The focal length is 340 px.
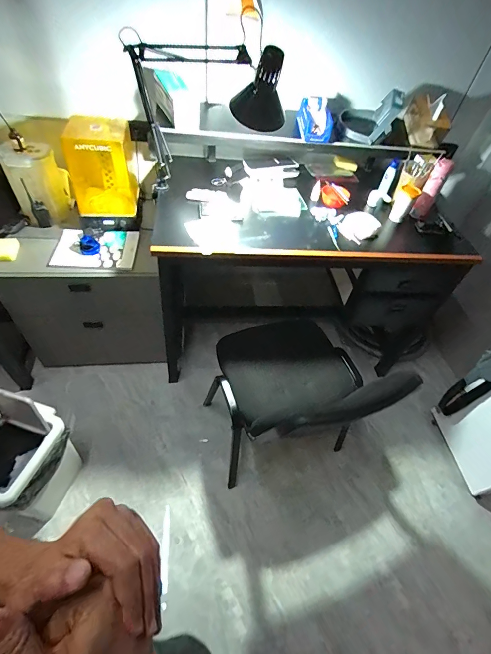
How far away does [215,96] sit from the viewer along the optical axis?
1.268 metres

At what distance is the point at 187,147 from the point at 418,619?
1.889 m

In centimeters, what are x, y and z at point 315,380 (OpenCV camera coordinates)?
(24.2, 18.6, 116.5)

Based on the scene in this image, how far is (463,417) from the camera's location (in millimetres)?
1439

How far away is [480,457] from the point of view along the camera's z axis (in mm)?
1370

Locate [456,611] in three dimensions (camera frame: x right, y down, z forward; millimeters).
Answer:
(769, 1037, 1224)

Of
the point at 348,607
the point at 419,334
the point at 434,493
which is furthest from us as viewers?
the point at 419,334

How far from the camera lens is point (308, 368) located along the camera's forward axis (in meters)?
1.199

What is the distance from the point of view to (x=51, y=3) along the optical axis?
84.5 cm

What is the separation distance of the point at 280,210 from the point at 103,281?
0.729m

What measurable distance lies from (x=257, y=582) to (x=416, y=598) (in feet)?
1.847

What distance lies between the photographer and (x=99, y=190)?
143.5cm

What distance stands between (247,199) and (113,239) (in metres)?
0.575

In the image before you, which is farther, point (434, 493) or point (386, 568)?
point (434, 493)

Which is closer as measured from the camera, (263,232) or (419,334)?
(263,232)

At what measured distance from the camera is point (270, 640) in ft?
3.633

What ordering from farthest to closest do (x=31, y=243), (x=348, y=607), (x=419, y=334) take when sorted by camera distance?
(x=419, y=334) > (x=31, y=243) > (x=348, y=607)

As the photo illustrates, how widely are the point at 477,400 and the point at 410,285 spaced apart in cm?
58.2

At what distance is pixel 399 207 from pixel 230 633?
1.592 meters

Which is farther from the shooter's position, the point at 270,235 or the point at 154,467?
the point at 154,467

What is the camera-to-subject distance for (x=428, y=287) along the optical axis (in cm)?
127.0

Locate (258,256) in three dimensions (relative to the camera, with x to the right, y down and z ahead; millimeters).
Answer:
(43, -234, 1111)

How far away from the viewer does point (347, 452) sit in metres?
1.505
